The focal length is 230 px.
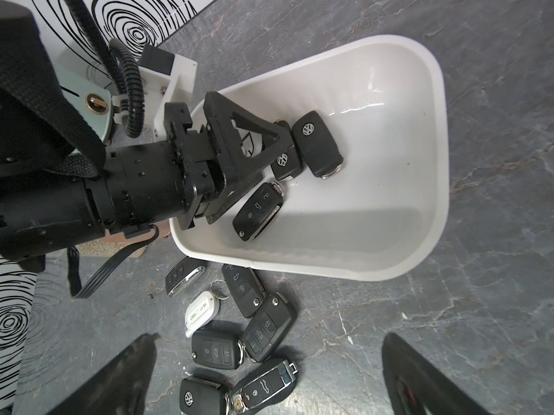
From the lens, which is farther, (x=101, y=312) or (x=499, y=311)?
(x=101, y=312)

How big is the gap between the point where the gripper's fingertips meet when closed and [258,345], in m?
0.152

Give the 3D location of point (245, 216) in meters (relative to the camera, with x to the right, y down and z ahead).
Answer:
(-0.036, 0.009, 0.259)

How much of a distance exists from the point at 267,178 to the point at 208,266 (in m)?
0.131

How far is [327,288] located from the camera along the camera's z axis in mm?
221

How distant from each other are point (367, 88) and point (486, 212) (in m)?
0.133

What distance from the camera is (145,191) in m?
0.154

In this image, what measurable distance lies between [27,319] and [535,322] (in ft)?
3.158

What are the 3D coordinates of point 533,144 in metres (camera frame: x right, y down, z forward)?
(0.180, -0.041, 0.170)

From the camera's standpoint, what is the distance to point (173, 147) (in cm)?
16.4

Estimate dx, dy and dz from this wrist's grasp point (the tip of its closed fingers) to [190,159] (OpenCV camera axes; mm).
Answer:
(-54, -79, 53)

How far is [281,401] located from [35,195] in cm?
24.7

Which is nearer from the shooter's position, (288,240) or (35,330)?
(288,240)

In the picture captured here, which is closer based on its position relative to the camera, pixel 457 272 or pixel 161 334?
pixel 457 272

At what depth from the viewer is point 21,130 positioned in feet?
0.337

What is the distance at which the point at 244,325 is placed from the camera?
0.257 metres

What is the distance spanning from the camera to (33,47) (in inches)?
3.80

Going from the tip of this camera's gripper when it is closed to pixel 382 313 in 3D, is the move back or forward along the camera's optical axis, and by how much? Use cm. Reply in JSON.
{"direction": "forward", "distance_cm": 10.1}

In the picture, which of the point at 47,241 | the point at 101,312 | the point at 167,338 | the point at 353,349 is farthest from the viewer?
the point at 101,312

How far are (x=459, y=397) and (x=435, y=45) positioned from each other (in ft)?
0.826

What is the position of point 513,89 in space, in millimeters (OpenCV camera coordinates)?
(177, -82, 180)

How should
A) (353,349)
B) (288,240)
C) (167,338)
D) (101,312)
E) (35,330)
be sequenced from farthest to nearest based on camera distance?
1. (35,330)
2. (101,312)
3. (167,338)
4. (288,240)
5. (353,349)

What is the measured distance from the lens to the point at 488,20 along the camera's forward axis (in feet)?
0.639

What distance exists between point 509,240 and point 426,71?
0.123 meters

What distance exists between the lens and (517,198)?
16.9cm

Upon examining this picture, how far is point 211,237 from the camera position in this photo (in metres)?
0.274

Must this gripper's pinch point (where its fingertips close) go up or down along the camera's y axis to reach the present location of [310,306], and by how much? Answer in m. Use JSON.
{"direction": "down", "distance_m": 0.039}
